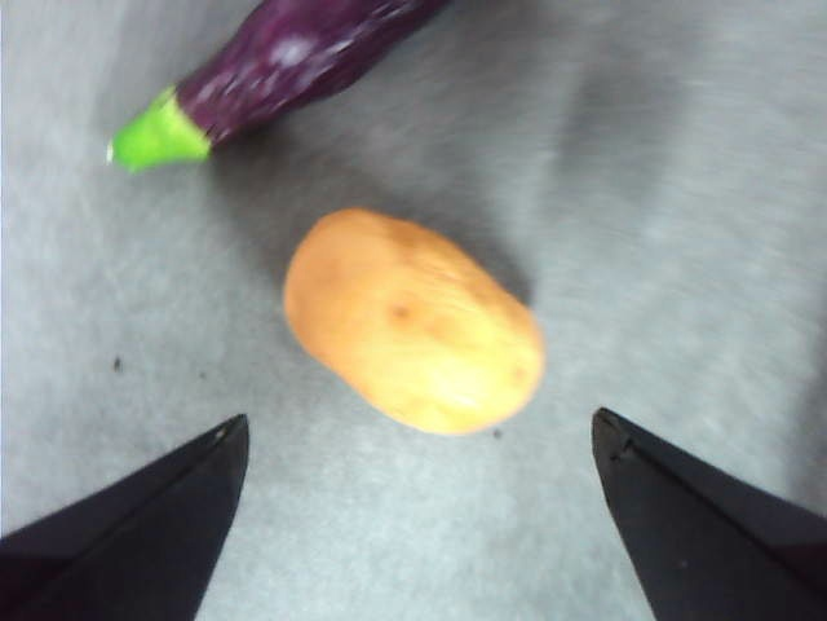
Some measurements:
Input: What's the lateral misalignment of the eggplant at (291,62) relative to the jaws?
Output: Left by 3.9 cm.
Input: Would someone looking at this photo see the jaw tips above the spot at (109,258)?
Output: No.
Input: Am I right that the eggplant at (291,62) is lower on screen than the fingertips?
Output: No.
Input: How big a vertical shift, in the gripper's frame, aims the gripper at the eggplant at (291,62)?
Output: Up by 8.0 cm.
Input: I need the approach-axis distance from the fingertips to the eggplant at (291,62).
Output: 7.5 cm.
